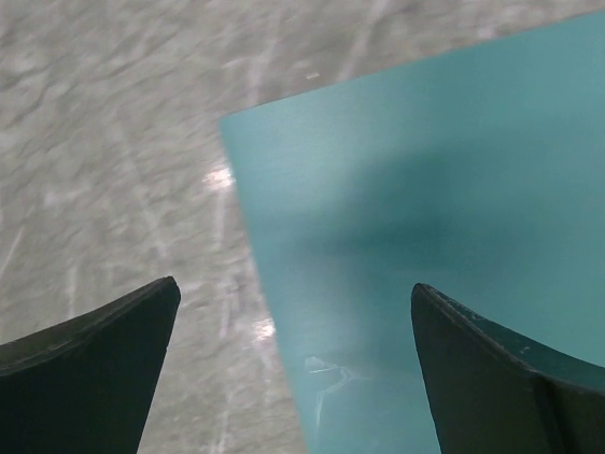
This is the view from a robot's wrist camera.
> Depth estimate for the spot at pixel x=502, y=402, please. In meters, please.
Roughly 0.078 meters.
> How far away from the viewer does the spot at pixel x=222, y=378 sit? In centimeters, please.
I'd estimate 25.9 centimeters.
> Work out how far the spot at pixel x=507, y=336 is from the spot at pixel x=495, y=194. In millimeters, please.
About 150 millimeters apart.
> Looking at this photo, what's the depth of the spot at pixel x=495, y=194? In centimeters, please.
The camera is 22.5 centimeters from the spot at pixel x=495, y=194.
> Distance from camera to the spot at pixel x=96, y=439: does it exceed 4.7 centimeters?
Yes.
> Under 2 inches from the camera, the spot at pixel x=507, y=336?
No.
